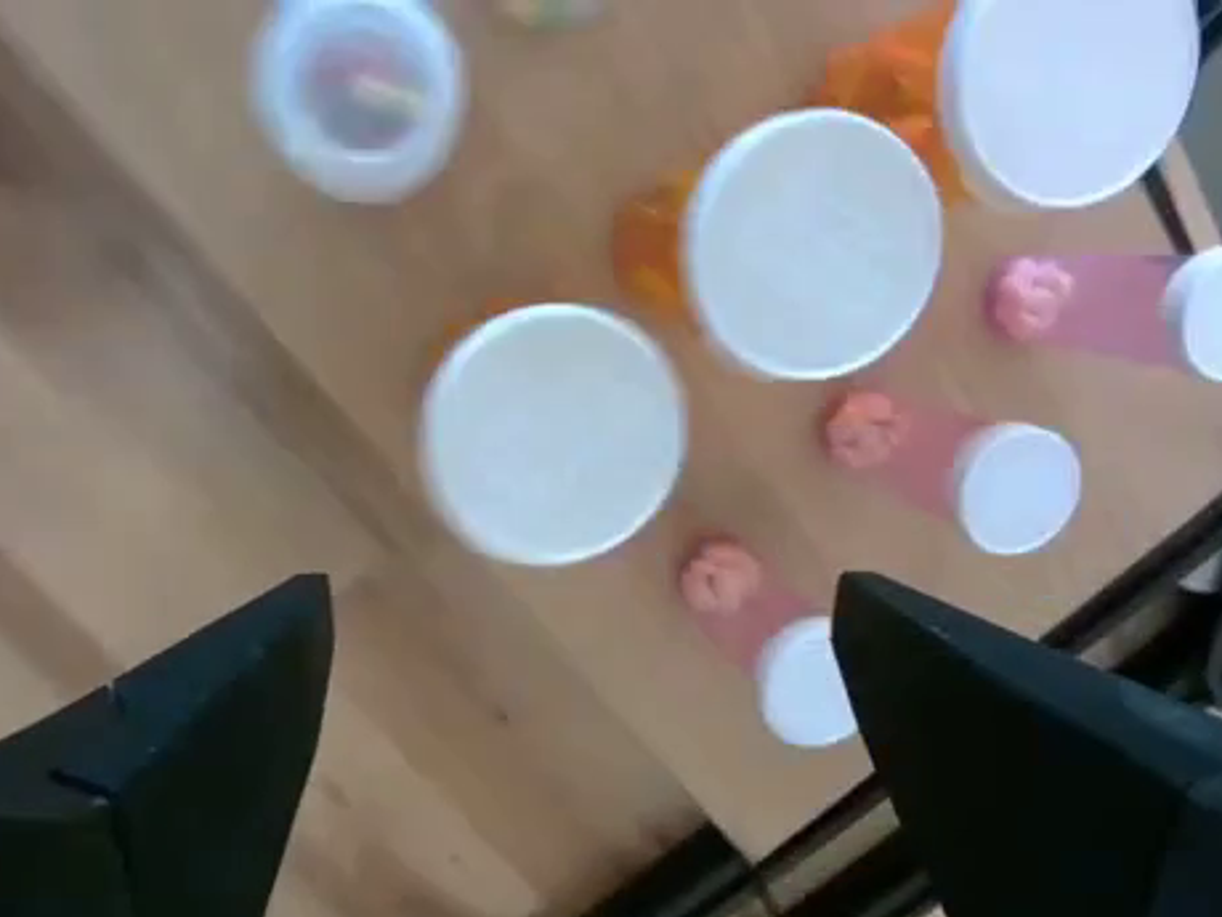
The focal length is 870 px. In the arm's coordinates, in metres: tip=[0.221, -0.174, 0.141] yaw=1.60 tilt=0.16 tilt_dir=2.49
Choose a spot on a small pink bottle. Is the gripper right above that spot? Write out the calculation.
Small pink bottle: at (798, 655)
Where the gripper would land: (566, 530)
Gap right in the image ~ 0.052 m
Gap up in the image ~ -0.035 m
Image right, in the arm's axes = (cos(yaw), sin(yaw)) = (cos(1.60), sin(1.60)) = (-0.029, 1.000)
Image up, in the arm's axes = (-sin(yaw), cos(yaw)) = (-1.000, -0.029)
Move = gap right * image right + gap up * image up = 0.052 * (-0.029, 1.000) + (-0.035) * (-1.000, -0.029) = (0.033, 0.053) m
Goal = tip + move = (0.221, -0.174) + (0.033, 0.053) = (0.254, -0.121) m
Length of the move = sqrt(0.033**2 + 0.053**2) = 0.062 m
Lined up (within 0.02 m)? 0.062 >= 0.02, so no
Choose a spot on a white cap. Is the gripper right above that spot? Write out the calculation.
White cap: at (814, 208)
Where the gripper would land: (566, 530)
Gap right in the image ~ 0.042 m
Gap up in the image ~ 0.054 m
Image right, in the arm's axes = (cos(yaw), sin(yaw)) = (cos(1.60), sin(1.60)) = (-0.029, 1.000)
Image up, in the arm's axes = (-sin(yaw), cos(yaw)) = (-1.000, -0.029)
Move = gap right * image right + gap up * image up = 0.042 * (-0.029, 1.000) + 0.054 * (-1.000, -0.029) = (-0.055, 0.040) m
Goal = tip + move = (0.221, -0.174) + (-0.055, 0.040) = (0.166, -0.134) m
Length of the move = sqrt((-0.055)**2 + 0.040**2) = 0.068 m
Lined up (within 0.02 m)? 0.068 >= 0.02, so no
